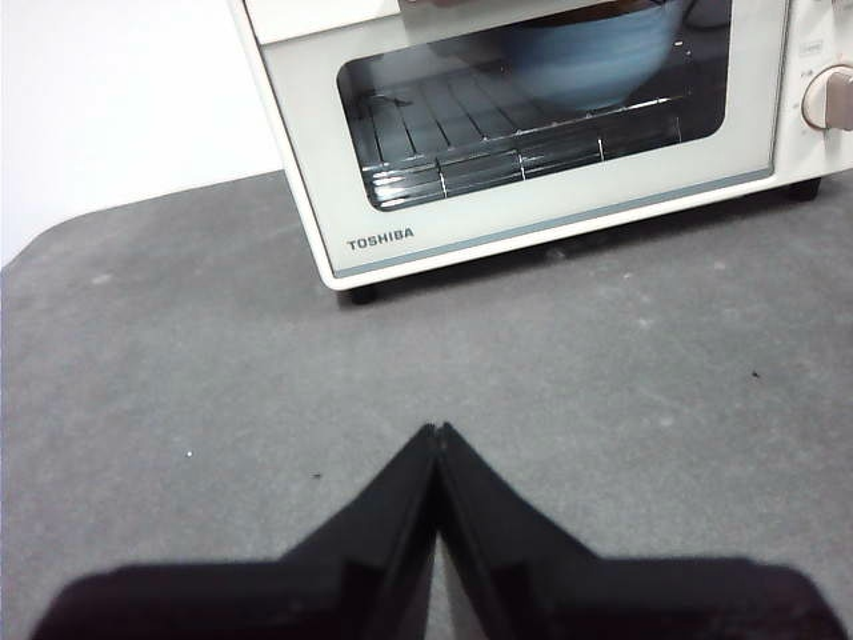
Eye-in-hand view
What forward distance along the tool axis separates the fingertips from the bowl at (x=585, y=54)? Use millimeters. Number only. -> 254
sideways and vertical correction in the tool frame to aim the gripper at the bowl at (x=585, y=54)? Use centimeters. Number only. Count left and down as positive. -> -8.3, -9.2
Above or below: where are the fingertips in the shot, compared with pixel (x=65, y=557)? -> above
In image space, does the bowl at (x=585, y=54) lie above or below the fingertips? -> above
